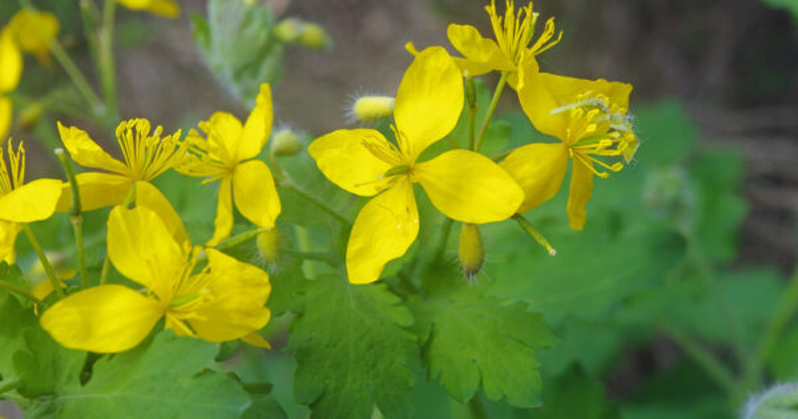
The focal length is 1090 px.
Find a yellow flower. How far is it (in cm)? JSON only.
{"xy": [402, 169], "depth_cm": 11.8}
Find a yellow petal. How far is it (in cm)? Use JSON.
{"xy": [103, 319], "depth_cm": 11.1}
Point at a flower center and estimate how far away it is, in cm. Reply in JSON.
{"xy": [148, 149], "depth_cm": 12.5}
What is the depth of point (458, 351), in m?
0.12
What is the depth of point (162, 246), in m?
0.12
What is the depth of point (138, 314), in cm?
11.3
